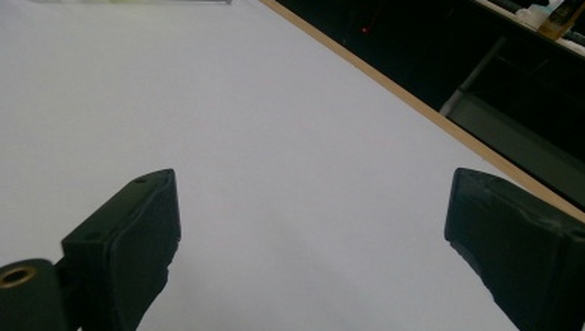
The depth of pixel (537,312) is 68 mm.
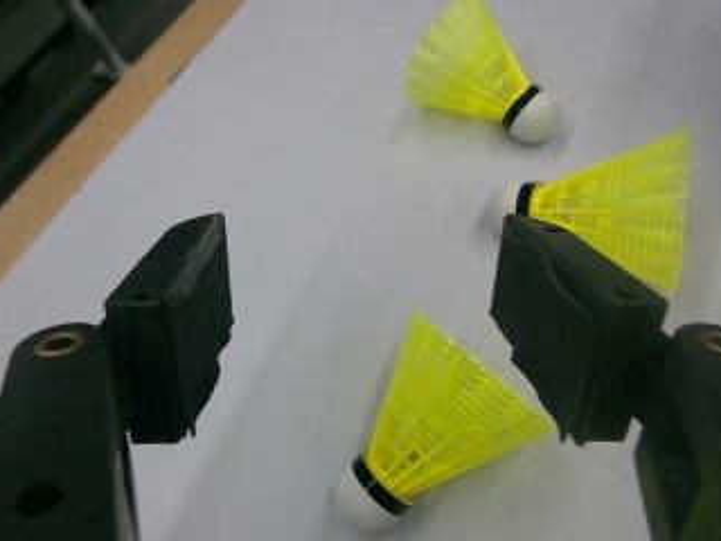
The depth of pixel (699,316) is 210 mm.
